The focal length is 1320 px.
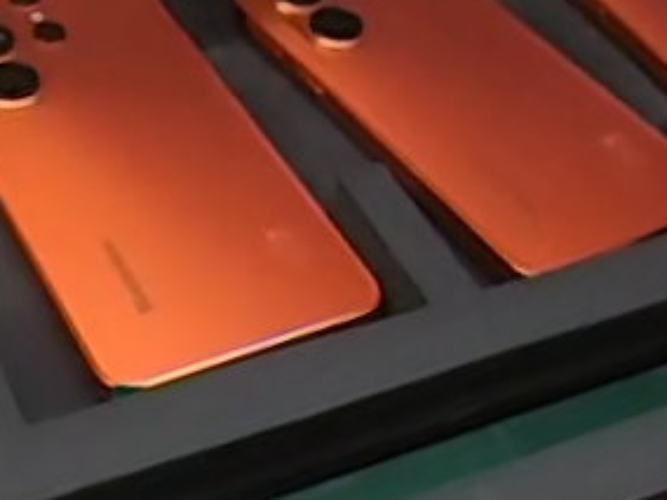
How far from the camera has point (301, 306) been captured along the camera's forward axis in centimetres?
32.7

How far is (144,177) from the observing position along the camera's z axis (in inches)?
14.14

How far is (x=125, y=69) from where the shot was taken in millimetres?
388

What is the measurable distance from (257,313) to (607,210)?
0.106 m

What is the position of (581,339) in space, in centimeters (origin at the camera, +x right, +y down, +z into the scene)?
(6.1, 2.2, 32.7)

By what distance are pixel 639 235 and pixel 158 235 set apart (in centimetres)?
12.8

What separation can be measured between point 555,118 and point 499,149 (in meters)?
0.026

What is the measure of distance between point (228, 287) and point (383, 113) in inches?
3.40

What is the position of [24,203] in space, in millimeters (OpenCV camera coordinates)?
(-80, -12, 341)

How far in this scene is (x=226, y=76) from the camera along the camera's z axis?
400 mm

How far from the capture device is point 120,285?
12.81 inches

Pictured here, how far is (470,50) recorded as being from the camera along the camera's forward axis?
41.7 centimetres

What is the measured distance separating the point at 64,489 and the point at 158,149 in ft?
0.405

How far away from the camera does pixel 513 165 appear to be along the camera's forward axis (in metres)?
0.379

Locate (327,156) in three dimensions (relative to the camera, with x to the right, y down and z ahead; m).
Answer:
(-0.002, -0.026, 0.372)

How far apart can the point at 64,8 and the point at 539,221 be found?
158 mm

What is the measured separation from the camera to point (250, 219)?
1.150ft

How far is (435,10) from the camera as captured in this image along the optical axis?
42.8 centimetres
